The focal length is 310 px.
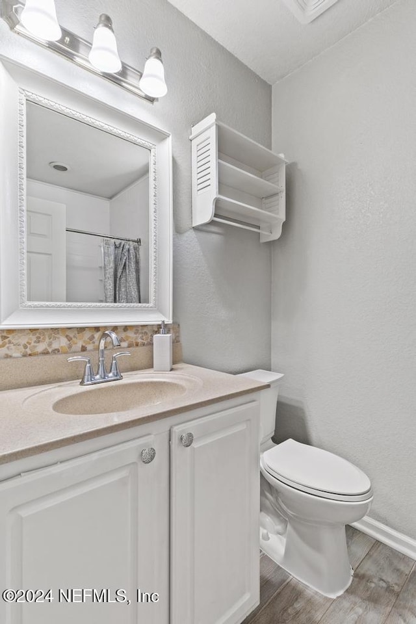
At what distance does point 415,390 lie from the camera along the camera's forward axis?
1468mm

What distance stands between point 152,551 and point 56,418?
0.44 metres

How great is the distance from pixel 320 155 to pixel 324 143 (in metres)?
0.06

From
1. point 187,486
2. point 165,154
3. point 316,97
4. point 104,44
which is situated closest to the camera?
point 187,486

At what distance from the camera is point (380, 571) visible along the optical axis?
1366mm

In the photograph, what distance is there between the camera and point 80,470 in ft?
2.31

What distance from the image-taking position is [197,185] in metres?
1.57

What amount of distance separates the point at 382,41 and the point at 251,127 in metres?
0.74

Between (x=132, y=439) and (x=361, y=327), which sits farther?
(x=361, y=327)

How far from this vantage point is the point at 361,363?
1.65 metres

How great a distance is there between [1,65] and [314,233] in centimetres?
158

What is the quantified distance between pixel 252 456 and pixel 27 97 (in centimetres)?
148

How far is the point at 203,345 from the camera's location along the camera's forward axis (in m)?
1.66

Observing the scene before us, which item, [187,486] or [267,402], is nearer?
[187,486]

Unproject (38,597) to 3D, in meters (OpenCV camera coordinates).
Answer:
(-0.36, 0.60, 0.65)

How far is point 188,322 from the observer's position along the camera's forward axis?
5.23ft

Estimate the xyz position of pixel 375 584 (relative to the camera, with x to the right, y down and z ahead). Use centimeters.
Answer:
(70, 113, 130)

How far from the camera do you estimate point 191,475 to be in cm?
91

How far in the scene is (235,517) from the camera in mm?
1043

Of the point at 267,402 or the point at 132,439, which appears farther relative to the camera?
the point at 267,402

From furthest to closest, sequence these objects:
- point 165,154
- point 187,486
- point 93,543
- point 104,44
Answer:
1. point 165,154
2. point 104,44
3. point 187,486
4. point 93,543

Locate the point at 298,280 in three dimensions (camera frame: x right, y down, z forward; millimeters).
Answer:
(559, -196, 1938)

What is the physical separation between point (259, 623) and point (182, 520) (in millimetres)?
639
